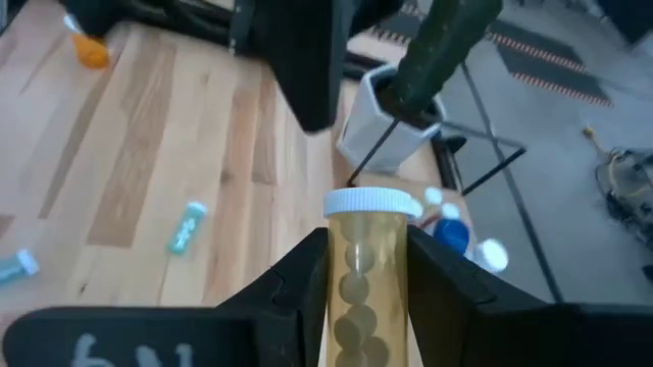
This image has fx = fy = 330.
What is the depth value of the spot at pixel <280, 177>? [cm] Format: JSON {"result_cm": 51.3}
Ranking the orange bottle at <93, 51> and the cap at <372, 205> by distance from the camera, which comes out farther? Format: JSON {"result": "orange bottle"}
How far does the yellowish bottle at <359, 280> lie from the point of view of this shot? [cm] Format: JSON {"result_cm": 8.9}
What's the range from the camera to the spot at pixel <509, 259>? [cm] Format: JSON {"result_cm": 181.1}
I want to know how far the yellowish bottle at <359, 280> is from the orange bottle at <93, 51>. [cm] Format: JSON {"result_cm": 56.5}
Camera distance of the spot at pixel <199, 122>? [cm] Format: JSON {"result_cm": 51.0}
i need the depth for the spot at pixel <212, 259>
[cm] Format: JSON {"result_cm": 41.4}
